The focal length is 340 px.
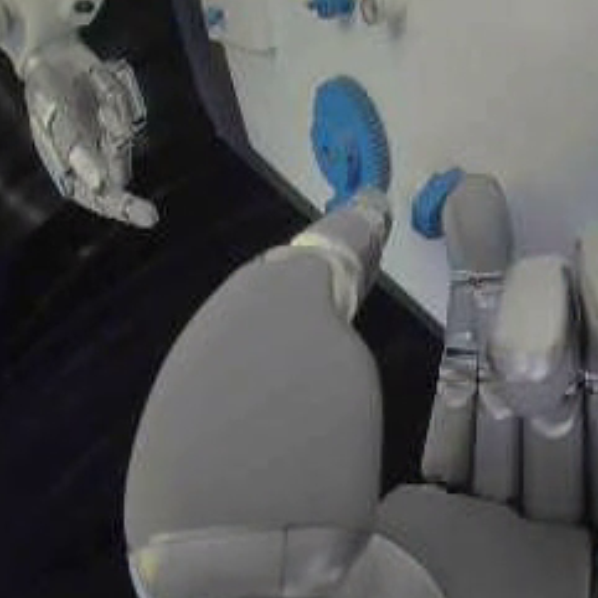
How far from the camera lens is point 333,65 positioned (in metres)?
0.176

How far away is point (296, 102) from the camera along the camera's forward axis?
242mm

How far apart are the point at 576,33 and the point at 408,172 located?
0.346ft

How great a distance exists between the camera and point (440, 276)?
17.5 cm

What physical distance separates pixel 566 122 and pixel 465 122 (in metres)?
0.044

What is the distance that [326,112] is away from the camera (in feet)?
0.601

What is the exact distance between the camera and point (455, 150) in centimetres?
12.5

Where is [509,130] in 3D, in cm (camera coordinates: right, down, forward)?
(7.1, -4.9, 9.5)

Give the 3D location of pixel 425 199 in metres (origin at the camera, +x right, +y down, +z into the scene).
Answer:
(0.050, -0.033, 0.127)

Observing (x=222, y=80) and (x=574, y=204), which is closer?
(x=574, y=204)

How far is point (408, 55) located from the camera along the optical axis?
124mm

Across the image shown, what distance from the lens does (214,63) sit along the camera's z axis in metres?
0.392

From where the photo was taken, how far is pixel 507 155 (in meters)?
0.101

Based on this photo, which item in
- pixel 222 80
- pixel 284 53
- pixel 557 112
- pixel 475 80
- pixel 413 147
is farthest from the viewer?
pixel 222 80

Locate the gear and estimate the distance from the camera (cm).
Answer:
(346, 140), 17.7 cm

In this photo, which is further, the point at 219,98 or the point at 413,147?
the point at 219,98

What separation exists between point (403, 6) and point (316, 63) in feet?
0.289

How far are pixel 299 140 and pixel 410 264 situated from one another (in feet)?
0.438
